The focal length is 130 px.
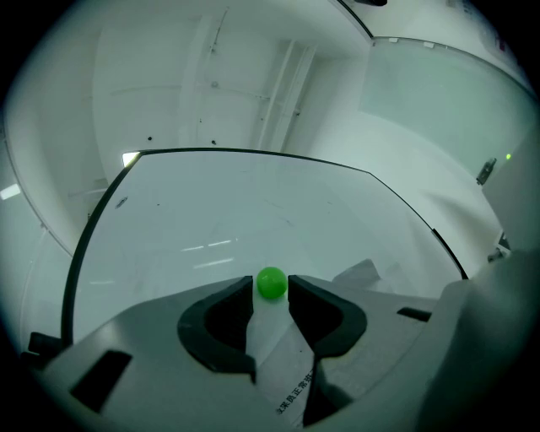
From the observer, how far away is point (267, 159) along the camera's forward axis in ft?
1.159

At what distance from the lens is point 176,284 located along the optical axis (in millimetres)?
91

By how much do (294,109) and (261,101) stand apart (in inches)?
21.55

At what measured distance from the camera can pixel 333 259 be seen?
155mm

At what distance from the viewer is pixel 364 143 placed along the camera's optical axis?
111.4cm

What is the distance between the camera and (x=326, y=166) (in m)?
0.478

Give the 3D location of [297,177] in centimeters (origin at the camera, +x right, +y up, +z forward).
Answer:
(6.7, 9.6, 31.3)

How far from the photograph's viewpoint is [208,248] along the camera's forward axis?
12.6 cm

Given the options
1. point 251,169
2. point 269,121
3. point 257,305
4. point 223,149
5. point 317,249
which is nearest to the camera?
point 257,305

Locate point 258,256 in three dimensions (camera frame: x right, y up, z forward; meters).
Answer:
(-0.014, -0.045, 0.135)

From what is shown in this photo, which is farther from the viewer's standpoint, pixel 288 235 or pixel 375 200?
pixel 375 200

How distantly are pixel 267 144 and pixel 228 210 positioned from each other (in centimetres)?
237.3

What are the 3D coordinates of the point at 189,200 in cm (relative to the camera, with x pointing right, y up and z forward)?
(-11.9, 2.2, 16.7)

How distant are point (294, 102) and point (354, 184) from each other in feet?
6.821

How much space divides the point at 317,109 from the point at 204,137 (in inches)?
73.53

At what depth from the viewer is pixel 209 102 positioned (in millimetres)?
1429

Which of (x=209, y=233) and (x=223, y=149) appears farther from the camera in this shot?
(x=223, y=149)

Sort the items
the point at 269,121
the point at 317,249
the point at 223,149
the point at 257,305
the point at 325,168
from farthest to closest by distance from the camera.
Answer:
1. the point at 269,121
2. the point at 325,168
3. the point at 223,149
4. the point at 317,249
5. the point at 257,305

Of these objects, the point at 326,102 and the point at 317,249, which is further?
the point at 326,102

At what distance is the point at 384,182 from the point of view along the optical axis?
1.010 metres

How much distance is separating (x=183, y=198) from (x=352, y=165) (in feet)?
5.505

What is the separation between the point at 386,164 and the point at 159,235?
1.615 metres

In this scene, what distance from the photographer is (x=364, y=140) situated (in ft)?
3.635
